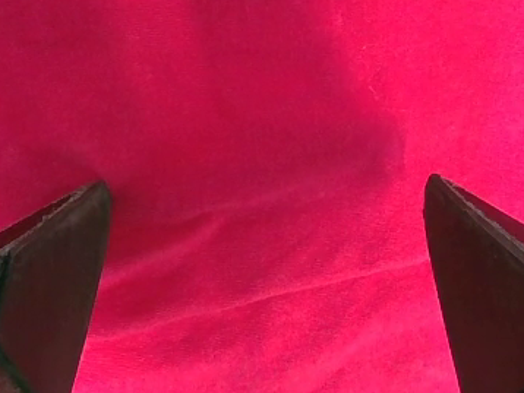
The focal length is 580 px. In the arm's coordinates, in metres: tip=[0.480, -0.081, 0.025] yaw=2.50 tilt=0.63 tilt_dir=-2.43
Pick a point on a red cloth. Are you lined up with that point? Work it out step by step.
Red cloth: pixel (267, 81)
Spot straight below the gripper: (261, 189)
Offset right in the picture: about 0.001 m
Offset up in the picture: about 0.030 m
Picture right, in the arm's axes = (cos(yaw), sin(yaw)) = (cos(2.50), sin(2.50)) = (-0.801, 0.598)
Picture up, in the arm's axes = (-sin(yaw), cos(yaw)) = (-0.598, -0.801)
Move = offset right * picture right + offset up * picture up = 0.001 * (-0.801, 0.598) + 0.030 * (-0.598, -0.801) = (-0.019, -0.023) m
Goal = tip + move = (0.480, -0.081) + (-0.019, -0.023) = (0.461, -0.104) m
Distance to move = sqrt((-0.019)^2 + (-0.023)^2) = 0.030 m
Lined up (within 0.02 m)? 0.030 >= 0.02, so no
